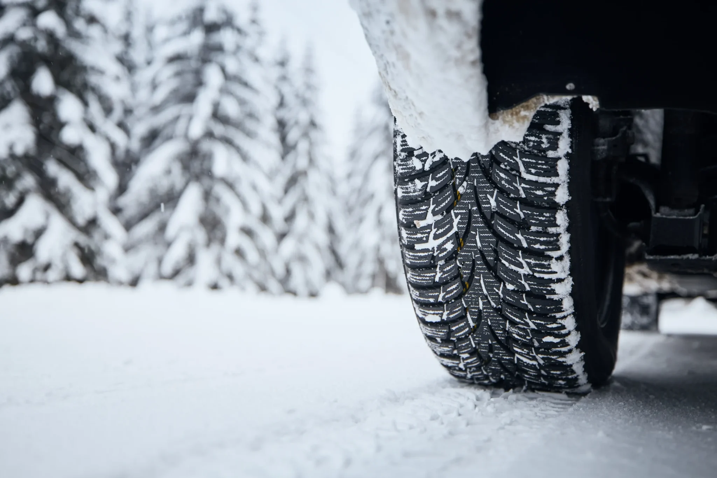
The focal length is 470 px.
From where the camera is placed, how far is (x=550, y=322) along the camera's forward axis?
1.27 metres

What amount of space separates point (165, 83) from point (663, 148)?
1262 cm

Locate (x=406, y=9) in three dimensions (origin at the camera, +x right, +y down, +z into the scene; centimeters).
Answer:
(9, -44, 92)

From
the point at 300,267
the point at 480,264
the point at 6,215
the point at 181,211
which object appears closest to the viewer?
the point at 480,264

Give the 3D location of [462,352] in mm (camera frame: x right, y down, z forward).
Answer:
(316, 345, 1439)

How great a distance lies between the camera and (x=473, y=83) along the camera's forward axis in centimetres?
98

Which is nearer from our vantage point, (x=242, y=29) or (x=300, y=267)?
(x=242, y=29)

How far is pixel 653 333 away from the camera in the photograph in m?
3.39

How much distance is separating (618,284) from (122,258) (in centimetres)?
1103

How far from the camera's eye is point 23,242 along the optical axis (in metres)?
9.52

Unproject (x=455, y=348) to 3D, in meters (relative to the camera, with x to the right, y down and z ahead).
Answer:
(0.30, 0.33, 1.44)

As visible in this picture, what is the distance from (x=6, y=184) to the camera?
9.28m

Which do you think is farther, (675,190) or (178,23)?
(178,23)

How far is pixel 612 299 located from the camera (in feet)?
5.86

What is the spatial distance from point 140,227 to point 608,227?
12403 millimetres

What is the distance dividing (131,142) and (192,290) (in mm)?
7160

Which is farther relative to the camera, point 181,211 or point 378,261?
point 378,261

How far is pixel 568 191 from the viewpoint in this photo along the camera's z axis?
118 cm

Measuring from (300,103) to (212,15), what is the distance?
4302mm

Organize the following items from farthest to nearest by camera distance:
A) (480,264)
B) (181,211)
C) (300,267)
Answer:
1. (300,267)
2. (181,211)
3. (480,264)

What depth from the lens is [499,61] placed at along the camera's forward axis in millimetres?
1043

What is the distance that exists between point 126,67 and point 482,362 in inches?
590

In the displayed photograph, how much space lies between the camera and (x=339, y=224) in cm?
1702
